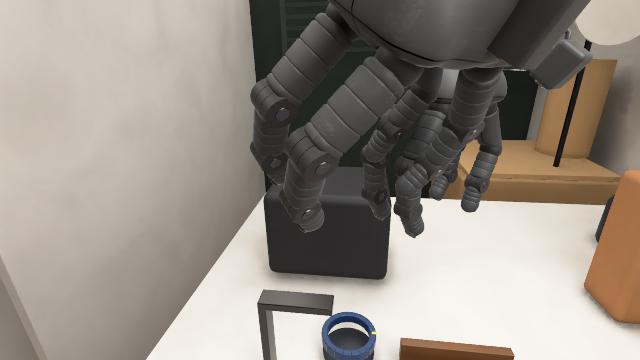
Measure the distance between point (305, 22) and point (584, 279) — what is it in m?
2.44

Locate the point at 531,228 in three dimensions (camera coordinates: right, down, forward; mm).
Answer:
(801, 184, 1216)

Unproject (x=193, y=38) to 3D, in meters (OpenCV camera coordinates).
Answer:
(-0.628, -0.702, 1.593)

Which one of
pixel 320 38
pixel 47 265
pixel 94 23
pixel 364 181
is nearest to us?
pixel 320 38

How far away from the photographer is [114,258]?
1.13 metres

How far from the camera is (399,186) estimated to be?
0.22 meters

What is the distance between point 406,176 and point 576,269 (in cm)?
109.3

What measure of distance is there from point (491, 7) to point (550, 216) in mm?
1497

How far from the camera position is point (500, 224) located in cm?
124.8

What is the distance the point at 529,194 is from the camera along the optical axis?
1557 mm

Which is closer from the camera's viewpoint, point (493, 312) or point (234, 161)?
point (493, 312)

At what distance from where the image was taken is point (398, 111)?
221 mm

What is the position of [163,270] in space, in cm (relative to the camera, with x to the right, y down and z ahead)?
(-68.8, 39.8, 141.1)

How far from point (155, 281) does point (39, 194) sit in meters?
0.64

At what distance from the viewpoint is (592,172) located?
1543 millimetres

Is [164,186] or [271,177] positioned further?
[164,186]

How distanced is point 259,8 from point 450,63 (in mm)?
2873

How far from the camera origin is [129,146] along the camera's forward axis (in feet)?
3.88

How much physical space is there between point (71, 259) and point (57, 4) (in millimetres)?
728

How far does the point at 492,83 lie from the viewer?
0.516 ft

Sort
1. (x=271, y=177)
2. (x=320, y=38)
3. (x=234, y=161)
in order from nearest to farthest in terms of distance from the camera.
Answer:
1. (x=320, y=38)
2. (x=271, y=177)
3. (x=234, y=161)

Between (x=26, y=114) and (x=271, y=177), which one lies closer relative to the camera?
(x=271, y=177)

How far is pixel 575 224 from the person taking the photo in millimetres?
1238
